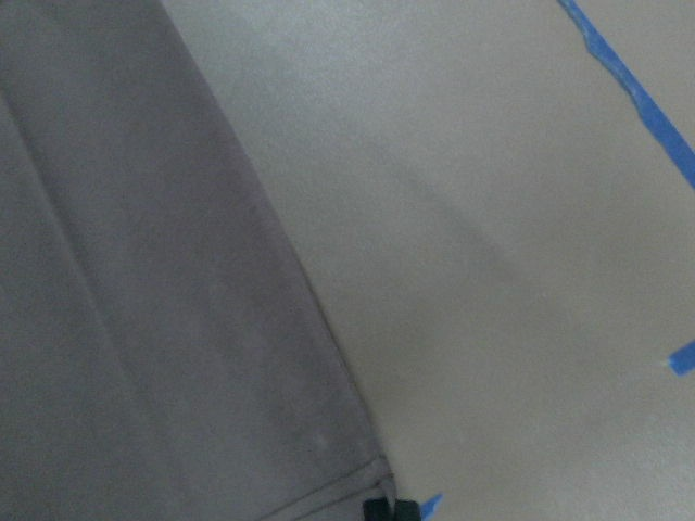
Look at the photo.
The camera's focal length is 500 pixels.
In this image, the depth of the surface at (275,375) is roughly 24.2 cm.
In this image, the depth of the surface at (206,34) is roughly 27.9 cm.
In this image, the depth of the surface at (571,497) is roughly 23.1 cm.
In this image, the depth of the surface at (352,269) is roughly 25.5 cm.
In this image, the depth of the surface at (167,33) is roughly 28.1 cm.
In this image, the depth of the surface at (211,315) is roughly 25.2 cm.
